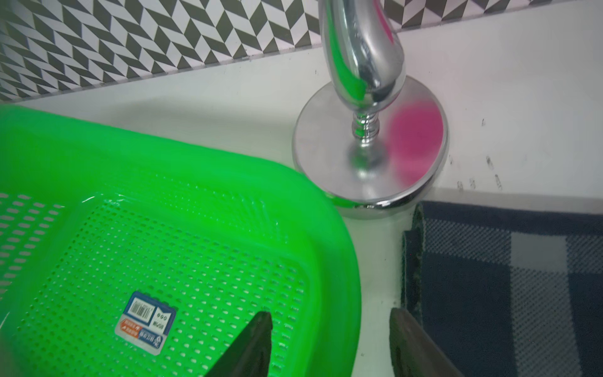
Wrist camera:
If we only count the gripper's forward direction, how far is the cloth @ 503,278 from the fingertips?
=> 4.2 centimeters
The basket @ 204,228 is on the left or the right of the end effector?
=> left
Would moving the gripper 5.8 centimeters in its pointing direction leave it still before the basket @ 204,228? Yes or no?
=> yes
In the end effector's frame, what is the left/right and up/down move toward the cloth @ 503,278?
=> 12.9 centimeters right; 2.4 centimeters down
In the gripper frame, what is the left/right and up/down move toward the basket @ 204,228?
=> 10.9 centimeters left; 4.1 centimeters down
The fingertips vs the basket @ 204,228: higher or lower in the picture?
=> lower
